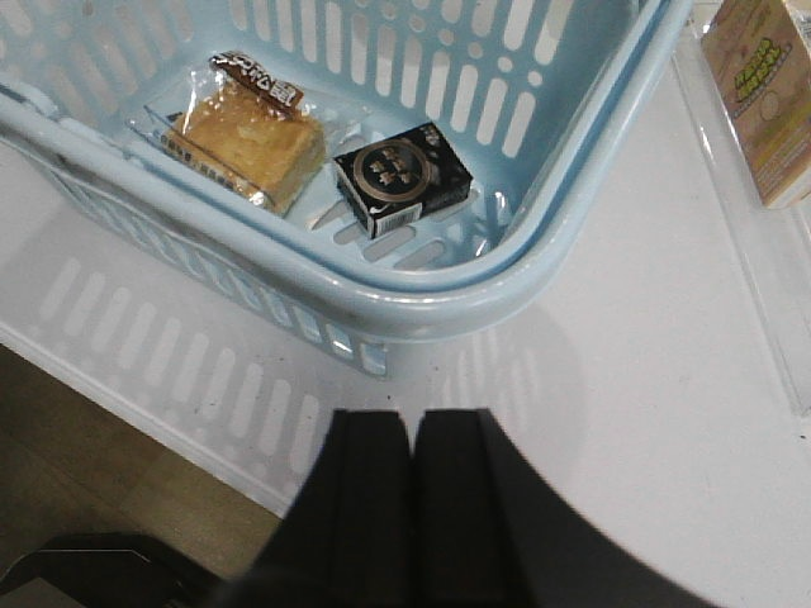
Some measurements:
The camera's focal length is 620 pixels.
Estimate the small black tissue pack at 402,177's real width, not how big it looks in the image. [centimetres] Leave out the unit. 7.8
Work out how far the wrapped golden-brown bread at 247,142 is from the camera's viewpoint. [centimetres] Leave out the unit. 37.4
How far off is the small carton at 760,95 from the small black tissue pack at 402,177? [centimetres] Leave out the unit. 25.0
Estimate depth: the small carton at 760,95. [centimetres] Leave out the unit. 42.3
